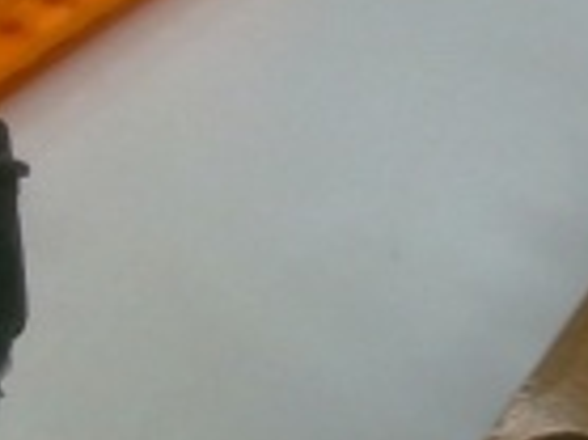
Compared with point <57, 48>, is point <450, 306> farther from the camera? (yes/no)
Answer: No.
In this picture, how far from the camera is point <57, 382>, in inches?
Answer: ~10.7 inches.
Which is closest to the camera between point <200, 357> and point <446, 74>?
Answer: Point <200, 357>.
I'd like the distance from the camera to point <145, 260>. In inches, please.
Answer: ~11.6 inches.
How long would a straight line from point <145, 260> to point <200, 357> be, in inches?
Answer: ~1.7 inches.
